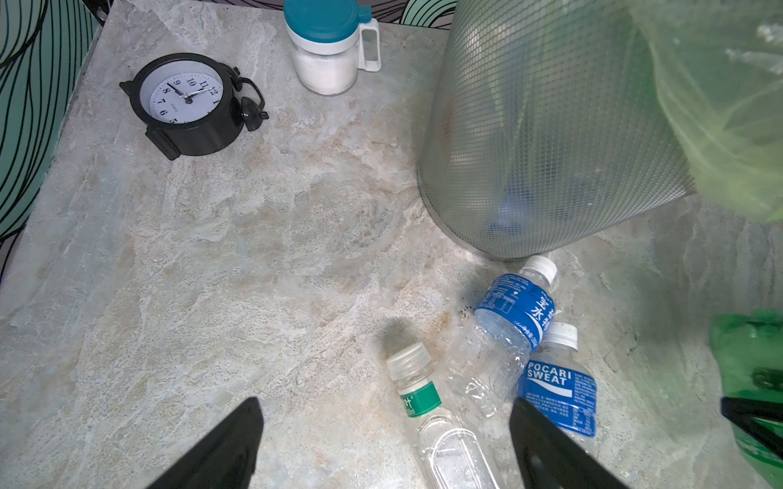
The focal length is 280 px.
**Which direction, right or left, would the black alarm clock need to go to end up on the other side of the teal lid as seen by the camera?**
Right

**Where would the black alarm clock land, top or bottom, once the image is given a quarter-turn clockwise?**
Top

